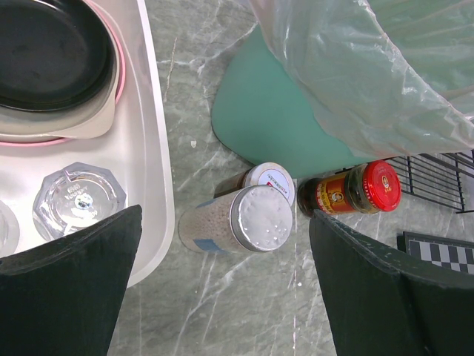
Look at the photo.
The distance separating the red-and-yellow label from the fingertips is 29 cm.
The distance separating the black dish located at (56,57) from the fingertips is 28 cm.
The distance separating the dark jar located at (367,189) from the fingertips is 26 cm.
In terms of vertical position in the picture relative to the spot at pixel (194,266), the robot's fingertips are further up.
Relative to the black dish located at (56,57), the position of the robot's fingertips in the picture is lower.
